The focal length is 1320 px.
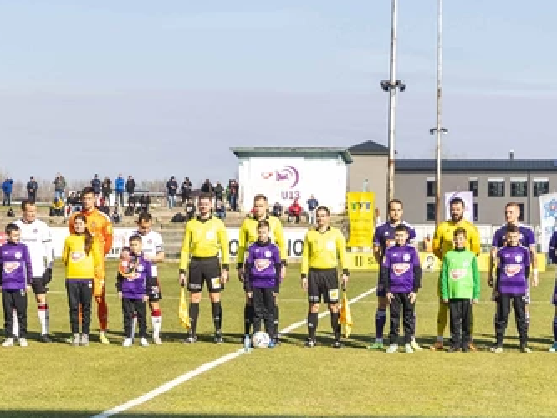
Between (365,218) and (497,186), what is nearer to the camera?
(365,218)

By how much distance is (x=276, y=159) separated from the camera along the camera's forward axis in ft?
183

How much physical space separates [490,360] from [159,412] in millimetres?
5826

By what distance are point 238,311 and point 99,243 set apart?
18.6 feet

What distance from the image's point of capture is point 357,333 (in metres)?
19.8

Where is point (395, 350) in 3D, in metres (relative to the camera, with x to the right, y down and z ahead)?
(1.53, 1.85, 17.17)

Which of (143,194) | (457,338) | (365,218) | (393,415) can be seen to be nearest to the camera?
(393,415)

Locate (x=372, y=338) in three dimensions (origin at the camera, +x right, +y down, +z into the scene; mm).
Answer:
(1349, 1866, 18907)

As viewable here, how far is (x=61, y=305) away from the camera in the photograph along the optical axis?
24.9 metres

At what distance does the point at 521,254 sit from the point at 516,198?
60681 mm

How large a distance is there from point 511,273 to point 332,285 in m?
2.39

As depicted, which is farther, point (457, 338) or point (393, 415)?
point (457, 338)

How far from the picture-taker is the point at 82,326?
18155 mm

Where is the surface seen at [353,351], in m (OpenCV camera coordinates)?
(0.97, 1.85, 16.97)

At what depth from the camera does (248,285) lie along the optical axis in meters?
17.5

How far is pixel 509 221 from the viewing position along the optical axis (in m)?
17.8

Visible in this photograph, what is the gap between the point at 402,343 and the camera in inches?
690

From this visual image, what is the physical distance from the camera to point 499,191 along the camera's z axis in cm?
7658

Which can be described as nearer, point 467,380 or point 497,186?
point 467,380

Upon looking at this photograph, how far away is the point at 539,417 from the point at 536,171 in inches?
2656

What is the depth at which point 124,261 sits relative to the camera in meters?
18.0

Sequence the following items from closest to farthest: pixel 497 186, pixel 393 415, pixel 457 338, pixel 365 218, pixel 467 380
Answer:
pixel 393 415 → pixel 467 380 → pixel 457 338 → pixel 365 218 → pixel 497 186

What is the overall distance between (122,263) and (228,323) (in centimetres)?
375
